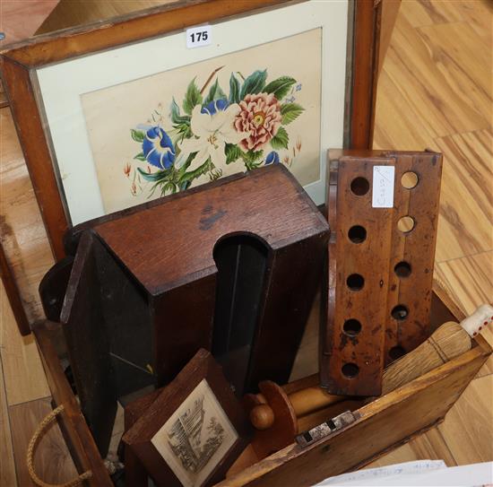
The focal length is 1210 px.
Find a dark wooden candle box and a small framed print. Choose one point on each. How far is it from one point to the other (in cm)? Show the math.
Dark wooden candle box: pixel (189, 289), depth ≈ 116.3 cm
Small framed print: pixel (191, 427), depth ≈ 124.5 cm
Difference across the image ≈ 14.5 cm
Depth difference = 124.5 − 116.3 = 8.2 cm
Total distance = √(difference across the image² + depth difference²) = √(14.5² + 8.2²) = 16.7 cm
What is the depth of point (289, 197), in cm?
123.3
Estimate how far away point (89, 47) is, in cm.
114.2
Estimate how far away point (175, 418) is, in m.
1.219
